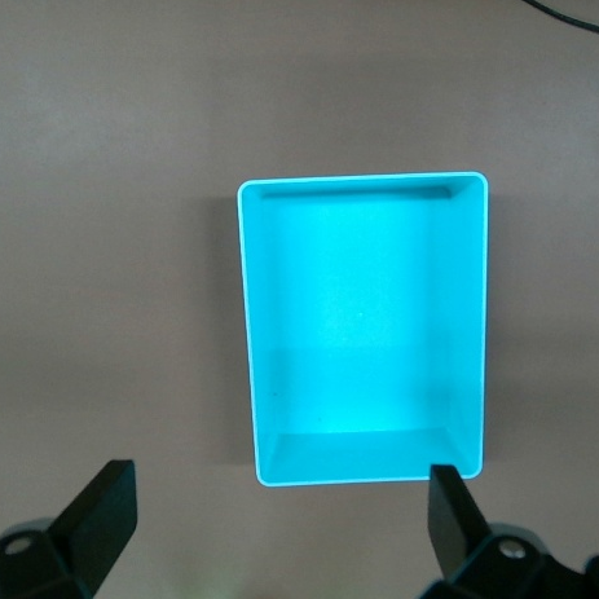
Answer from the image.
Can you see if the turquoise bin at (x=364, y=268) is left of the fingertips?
No.
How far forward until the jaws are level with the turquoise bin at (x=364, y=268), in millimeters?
Approx. 437 millimeters.
